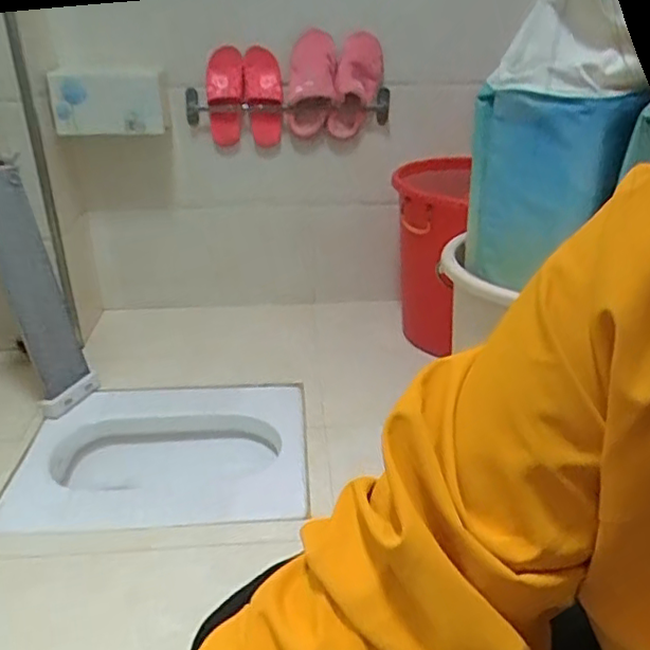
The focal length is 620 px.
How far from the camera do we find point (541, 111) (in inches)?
33.81

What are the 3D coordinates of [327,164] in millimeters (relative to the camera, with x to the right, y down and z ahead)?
(6, -368, 1431)

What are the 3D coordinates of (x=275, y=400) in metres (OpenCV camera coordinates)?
(-0.104, 0.160, 1.321)

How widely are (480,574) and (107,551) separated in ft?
2.891

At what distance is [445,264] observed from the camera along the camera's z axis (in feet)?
3.594

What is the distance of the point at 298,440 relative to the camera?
128.2 centimetres

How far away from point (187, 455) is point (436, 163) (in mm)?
822

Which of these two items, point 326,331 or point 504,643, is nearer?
point 504,643

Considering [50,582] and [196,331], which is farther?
[196,331]

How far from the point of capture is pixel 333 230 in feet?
4.912

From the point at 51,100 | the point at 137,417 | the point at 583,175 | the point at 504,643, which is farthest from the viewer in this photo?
the point at 137,417

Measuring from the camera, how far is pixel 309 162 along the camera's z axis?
1425 mm

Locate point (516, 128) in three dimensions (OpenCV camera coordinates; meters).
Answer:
(0.276, -0.284, 0.903)

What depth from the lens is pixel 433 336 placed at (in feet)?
4.721

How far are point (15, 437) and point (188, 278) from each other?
20.02 inches

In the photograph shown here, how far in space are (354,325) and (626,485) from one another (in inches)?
51.19

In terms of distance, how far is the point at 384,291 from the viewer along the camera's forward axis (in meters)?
1.830

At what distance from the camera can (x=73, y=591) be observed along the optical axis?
904 millimetres

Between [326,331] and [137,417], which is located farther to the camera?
[326,331]

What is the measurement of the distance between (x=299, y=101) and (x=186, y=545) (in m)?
0.939

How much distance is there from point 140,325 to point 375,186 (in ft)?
2.184

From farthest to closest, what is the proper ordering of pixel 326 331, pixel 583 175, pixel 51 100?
pixel 326 331 → pixel 51 100 → pixel 583 175

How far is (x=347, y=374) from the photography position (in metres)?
1.471
